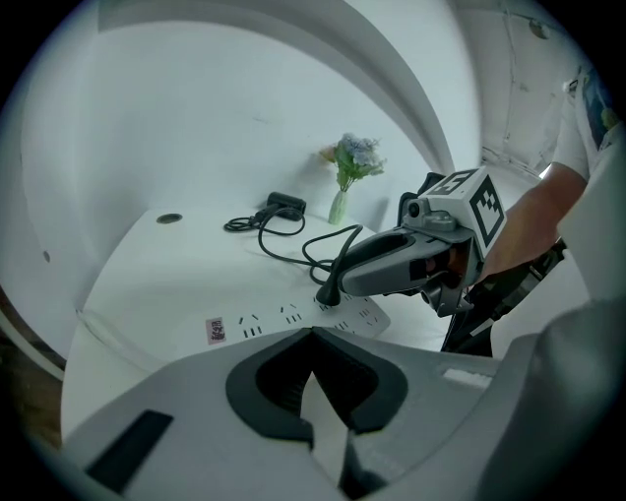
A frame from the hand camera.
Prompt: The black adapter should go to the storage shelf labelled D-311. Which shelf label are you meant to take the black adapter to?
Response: Shelf D-311

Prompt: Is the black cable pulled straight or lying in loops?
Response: The black cable is lying in loops.

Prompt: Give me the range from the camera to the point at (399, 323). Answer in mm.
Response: Roughly 218mm.

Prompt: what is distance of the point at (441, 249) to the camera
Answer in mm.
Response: Roughly 110mm.

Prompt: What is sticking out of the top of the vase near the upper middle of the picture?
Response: Flowers

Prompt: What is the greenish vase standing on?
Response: The vase is standing on the white table.

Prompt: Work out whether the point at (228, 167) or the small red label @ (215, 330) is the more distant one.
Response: The point at (228, 167).

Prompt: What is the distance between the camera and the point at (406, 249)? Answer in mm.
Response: Roughly 127mm.

